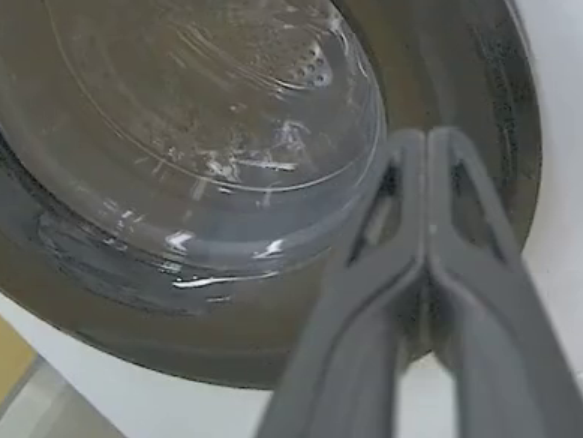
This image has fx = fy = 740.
Operator: Which would the camera see as farther away: the point at (424, 36) or the point at (174, 81)?
A) the point at (174, 81) B) the point at (424, 36)
Robot: A)
Operator: So how far away from us is the point at (270, 134) in this picture?
A) 367 millimeters B) 566 millimeters C) 873 millimeters
Robot: B)
Operator: Distance of the point at (26, 309) from camera < 1500 millimeters?
A) Yes B) No
Robot: A)
